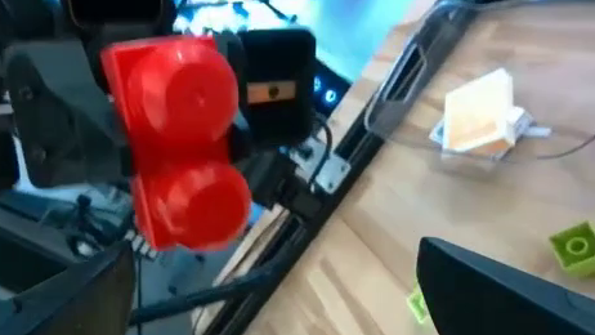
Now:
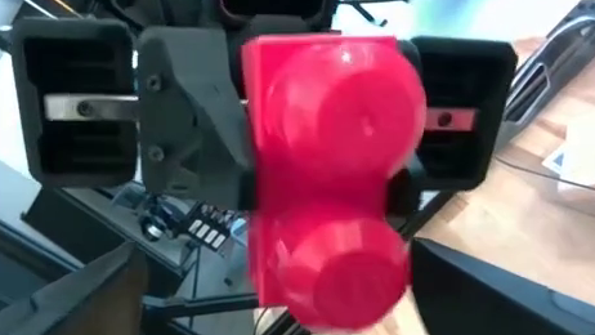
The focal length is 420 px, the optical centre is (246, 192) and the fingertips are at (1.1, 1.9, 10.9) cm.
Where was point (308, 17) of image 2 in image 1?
[149, 24]
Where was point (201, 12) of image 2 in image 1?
[55, 25]
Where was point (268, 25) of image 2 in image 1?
[118, 33]
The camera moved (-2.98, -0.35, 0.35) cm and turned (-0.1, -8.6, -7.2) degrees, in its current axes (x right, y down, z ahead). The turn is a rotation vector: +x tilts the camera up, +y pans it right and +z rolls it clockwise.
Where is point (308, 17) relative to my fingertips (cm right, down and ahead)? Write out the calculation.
In image 1: (149, 24)
Lens distortion: small
With the camera's turn undone = (149, 24) rotated by (0.1, 8.6, 7.2) degrees = (235, 20)
Parallax in x = 235 − 308 = -73 px
Pixels from centre = 235 − 246 = -11 px
Depth = (focal length × move right − pixels from centre × move ahead) / parallax = (420 × (-2.98) − (-11) × 0.35) / (-73) = (-1251.6 − (-3.85)) / (-73) = -1247.75 / (-73) = 17.1 cm
Right of the camera = (x − centre x) × depth / focal length = (308 − 246) × 17.1 / 420 = 2.5 cm
Down from the camera = (y − centre y) × depth / focal length = (17 − 192) × 17.1 / 420 = -7.1 cm
From the fingertips = (right, down, depth) − fingertips = (2.5, -7.1, 17.1) − (1.1, 1.9, 10.9) = (1.4, -9.0, 6.2) cm
Between the fingers? no
